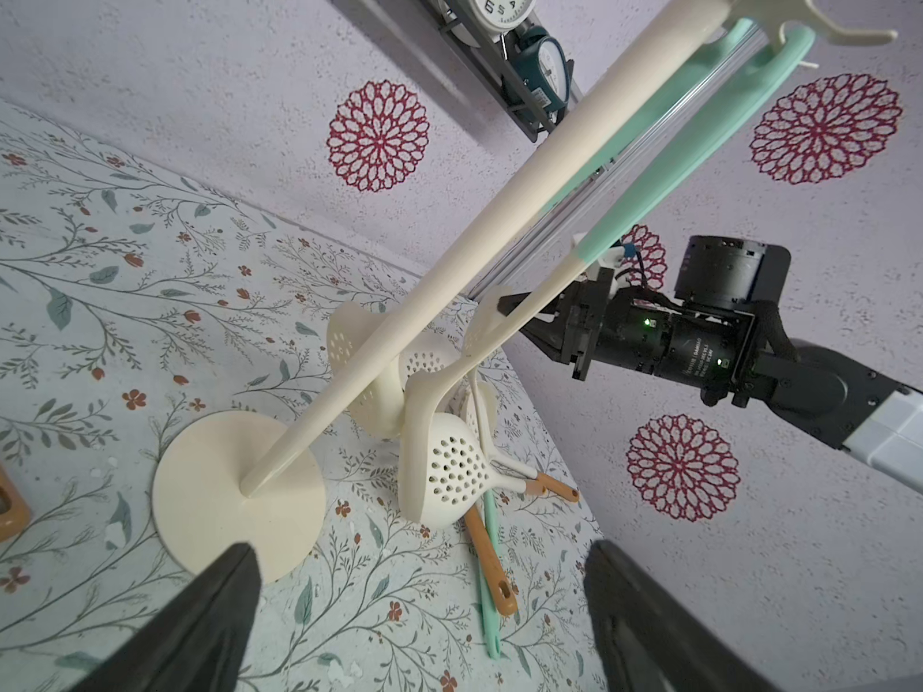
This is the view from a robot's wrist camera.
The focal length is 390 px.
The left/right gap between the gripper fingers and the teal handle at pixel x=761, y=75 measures 11.9 centimetres to the right.
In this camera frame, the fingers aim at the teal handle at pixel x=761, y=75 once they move up.
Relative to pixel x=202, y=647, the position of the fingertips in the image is higher.
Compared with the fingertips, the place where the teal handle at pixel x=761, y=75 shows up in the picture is higher.
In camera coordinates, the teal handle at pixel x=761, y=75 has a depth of 13.9 centimetres.
